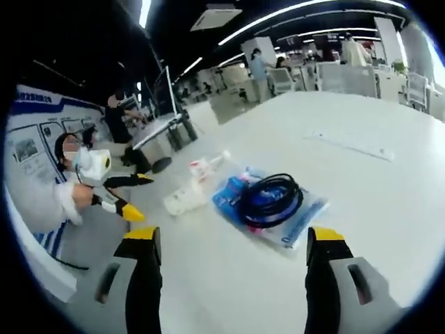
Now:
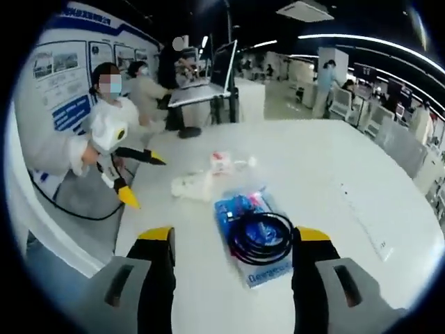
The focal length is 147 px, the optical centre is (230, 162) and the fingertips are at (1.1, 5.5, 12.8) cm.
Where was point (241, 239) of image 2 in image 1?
[253, 213]
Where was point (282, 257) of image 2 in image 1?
[299, 203]
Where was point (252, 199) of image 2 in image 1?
[243, 179]
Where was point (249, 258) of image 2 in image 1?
[269, 222]
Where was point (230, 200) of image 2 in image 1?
[224, 189]
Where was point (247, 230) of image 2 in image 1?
[254, 202]
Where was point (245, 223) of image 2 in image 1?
[248, 199]
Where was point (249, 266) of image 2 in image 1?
[273, 228]
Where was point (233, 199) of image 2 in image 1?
[226, 187]
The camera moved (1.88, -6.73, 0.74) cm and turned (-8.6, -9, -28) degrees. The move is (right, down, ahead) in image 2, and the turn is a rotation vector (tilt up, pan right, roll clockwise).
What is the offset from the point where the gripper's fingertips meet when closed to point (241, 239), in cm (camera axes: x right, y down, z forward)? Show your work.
Same point in image 1: (253, 213)
Lens distortion: too large to triangulate
Depth by eye: about 21.6 cm
Right of the camera: about 1.7 cm
Down from the camera: about 12.6 cm
From the fingertips = (right, down, depth) - fingertips = (1.7, 12.6, 21.6) - (1.1, 5.5, 12.8) = (0.6, 7.1, 8.8) cm
Would closing now pinch that exact spot? no
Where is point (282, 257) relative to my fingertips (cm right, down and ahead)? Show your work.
Same point in image 1: (299, 203)
Lens distortion: too large to triangulate
Depth by eye: about 18.5 cm
Right of the camera: about 8.1 cm
Down from the camera: about 14.8 cm
From the fingertips = (right, down, depth) - fingertips = (8.1, 14.8, 18.5) - (1.1, 5.5, 12.8) = (7.0, 9.3, 5.7) cm
Would closing now pinch that exact spot? no
